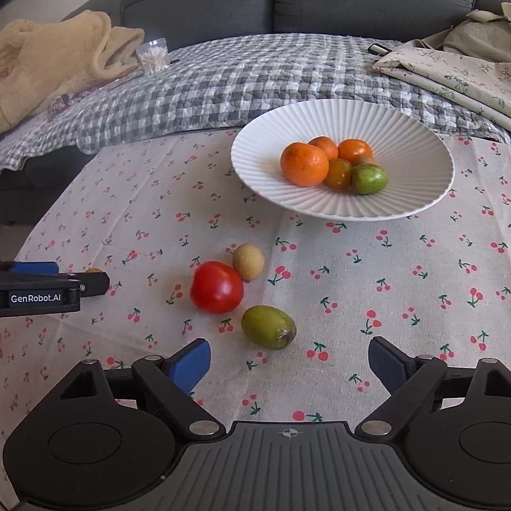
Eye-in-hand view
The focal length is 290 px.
the green fruit at [265, 325] span across:
36 mm
true distance the white ribbed plate at [418, 163] to the green fruit at [265, 325]:
214 mm
